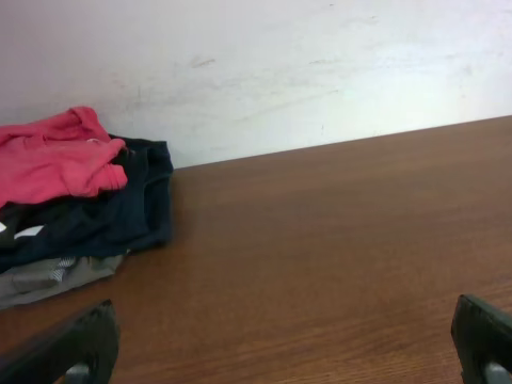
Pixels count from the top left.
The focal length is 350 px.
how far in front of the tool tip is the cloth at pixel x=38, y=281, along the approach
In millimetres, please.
203

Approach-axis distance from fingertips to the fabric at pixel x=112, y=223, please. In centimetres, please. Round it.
25

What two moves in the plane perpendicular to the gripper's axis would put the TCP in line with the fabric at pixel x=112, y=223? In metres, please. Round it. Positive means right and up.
-0.19, -0.12

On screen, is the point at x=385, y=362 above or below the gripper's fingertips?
below

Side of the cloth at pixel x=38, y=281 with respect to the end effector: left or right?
left

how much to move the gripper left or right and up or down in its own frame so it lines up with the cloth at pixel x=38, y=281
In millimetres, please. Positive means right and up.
-254, -163

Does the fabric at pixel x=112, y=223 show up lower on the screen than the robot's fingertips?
no

